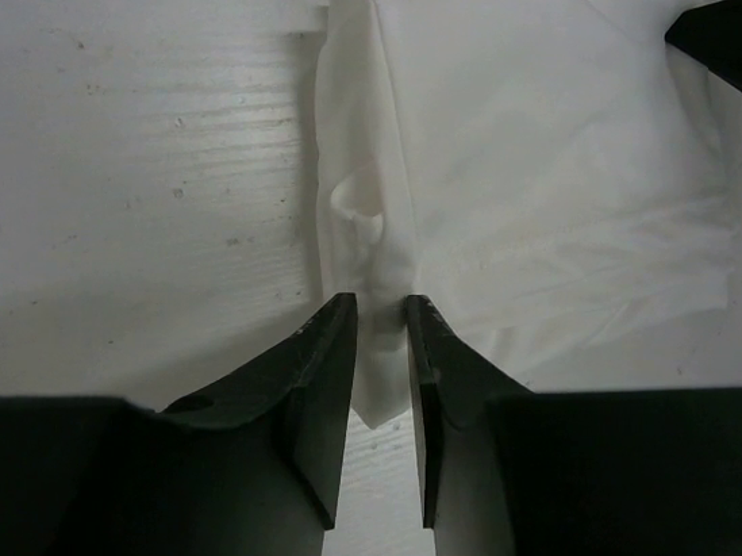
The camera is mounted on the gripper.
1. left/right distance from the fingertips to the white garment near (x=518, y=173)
right: 2in
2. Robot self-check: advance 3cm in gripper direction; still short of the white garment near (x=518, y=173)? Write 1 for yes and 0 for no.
1
